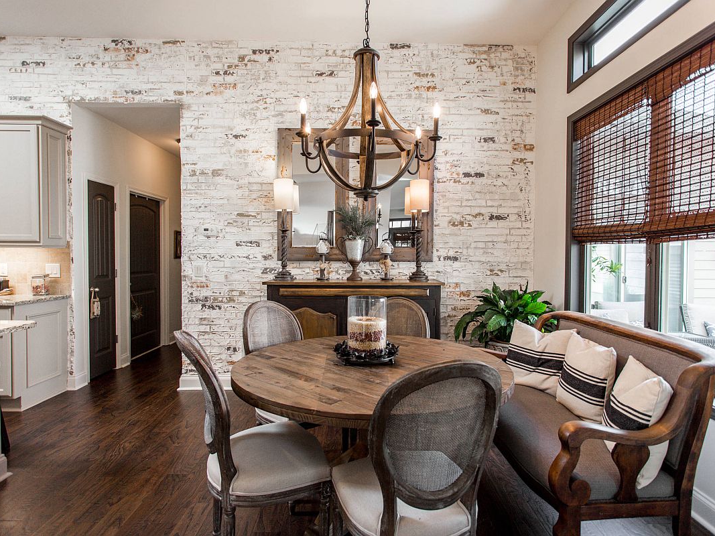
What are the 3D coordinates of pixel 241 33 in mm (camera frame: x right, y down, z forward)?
(-1069, -2163, 3859)

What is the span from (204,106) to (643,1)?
357 centimetres

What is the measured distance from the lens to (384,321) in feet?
6.64

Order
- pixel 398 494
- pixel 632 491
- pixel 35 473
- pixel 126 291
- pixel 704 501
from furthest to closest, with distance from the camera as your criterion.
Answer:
pixel 126 291, pixel 35 473, pixel 704 501, pixel 632 491, pixel 398 494

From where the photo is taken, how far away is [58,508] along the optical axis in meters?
2.13

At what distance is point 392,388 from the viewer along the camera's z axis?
45.0 inches

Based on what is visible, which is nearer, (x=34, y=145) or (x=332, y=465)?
(x=332, y=465)

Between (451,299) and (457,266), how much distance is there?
1.06ft

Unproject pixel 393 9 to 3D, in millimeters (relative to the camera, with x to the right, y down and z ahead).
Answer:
(298, -2123, 3413)

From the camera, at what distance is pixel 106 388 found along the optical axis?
13.5ft

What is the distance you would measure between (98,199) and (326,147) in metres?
3.59

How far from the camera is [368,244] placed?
395 cm

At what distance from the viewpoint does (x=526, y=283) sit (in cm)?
397

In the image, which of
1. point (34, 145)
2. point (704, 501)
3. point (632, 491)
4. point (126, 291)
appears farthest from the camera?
point (126, 291)

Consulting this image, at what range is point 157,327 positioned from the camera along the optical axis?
6016mm

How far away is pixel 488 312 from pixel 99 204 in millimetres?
4159

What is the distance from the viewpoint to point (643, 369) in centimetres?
169

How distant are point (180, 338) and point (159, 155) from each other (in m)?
5.31

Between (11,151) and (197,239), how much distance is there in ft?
5.51

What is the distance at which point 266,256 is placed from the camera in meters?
4.06

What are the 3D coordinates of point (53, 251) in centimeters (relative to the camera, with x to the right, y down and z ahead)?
(-292, -16, 404)

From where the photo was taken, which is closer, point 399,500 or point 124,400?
point 399,500

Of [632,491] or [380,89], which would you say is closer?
[632,491]
